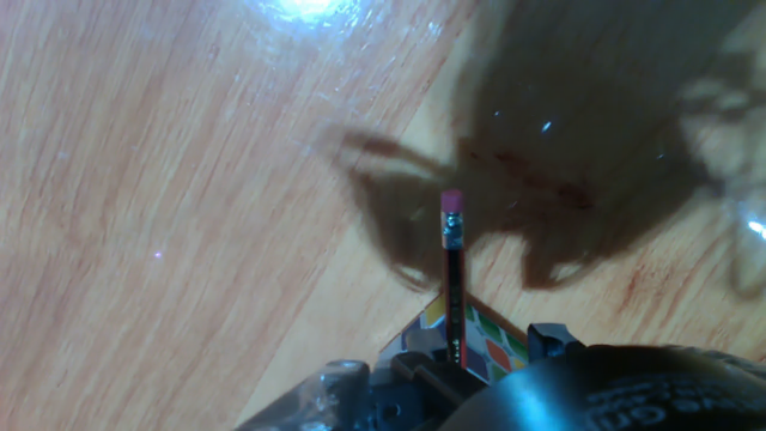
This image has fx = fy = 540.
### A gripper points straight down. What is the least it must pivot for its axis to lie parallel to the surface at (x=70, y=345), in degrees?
90°

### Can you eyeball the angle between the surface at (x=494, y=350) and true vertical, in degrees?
0°

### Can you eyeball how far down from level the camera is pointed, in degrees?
64°

